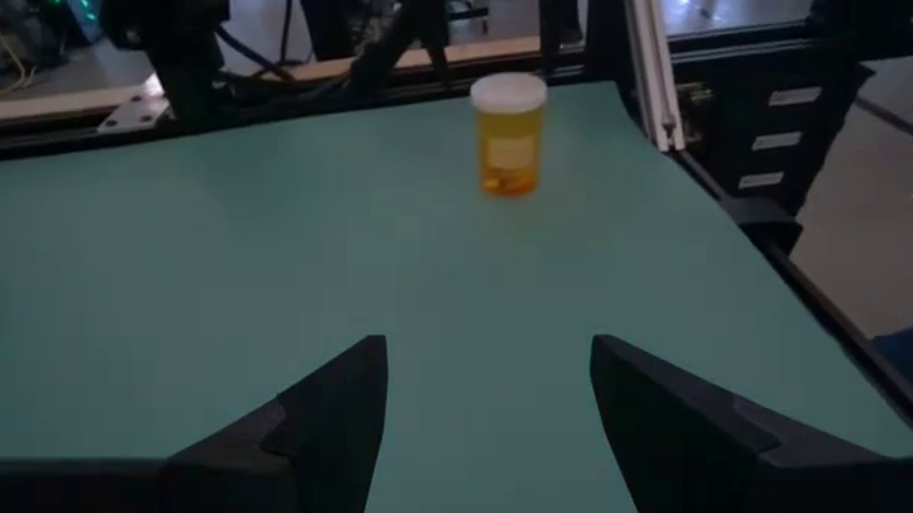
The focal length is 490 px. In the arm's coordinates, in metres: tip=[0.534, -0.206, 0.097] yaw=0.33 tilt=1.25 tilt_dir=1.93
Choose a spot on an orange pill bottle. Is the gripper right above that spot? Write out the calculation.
Orange pill bottle: pixel (508, 135)
Spot straight below the gripper: below the picture
Offset right in the picture ≈ 0.024 m
Offset up in the picture ≈ 0.200 m
Picture right, in the arm's axes = (cos(yaw), sin(yaw)) = (cos(0.33), sin(0.33)) = (0.946, 0.324)
Picture up, in the arm's axes = (-sin(yaw), cos(yaw)) = (-0.324, 0.946)
Move = offset right * picture right + offset up * picture up = 0.024 * (0.946, 0.324) + 0.200 * (-0.324, 0.946) = (-0.042, 0.197) m
New position = tip + move = (0.534, -0.206) + (-0.042, 0.197) = (0.492, -0.009) m
Length of the move = sqrt((-0.042)^2 + 0.197^2) = 0.201 m
Lined up (within 0.02 m)? 0.201 >= 0.02, so no
